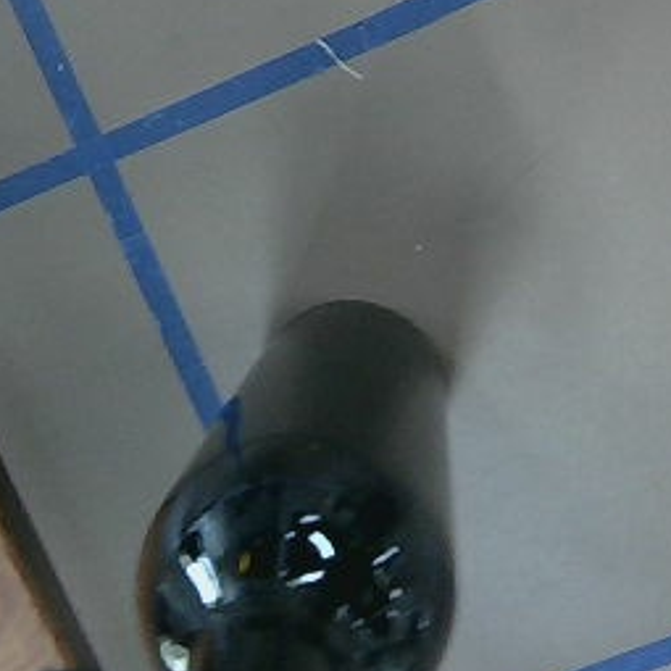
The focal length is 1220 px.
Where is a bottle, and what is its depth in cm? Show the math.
Location: (298, 556)
Endpoints: (140, 582), (450, 593)
Apparent size = sqrt((450 - 140)**2 + (593 - 582)**2) = 310 px
Actual size ~ 6.9 cm
Depth = focal length * actual size / apparent size = 1220 * 6.9 / 310 = 27.2 cm
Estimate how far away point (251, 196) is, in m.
0.410
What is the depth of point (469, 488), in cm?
42.4
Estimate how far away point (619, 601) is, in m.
0.429
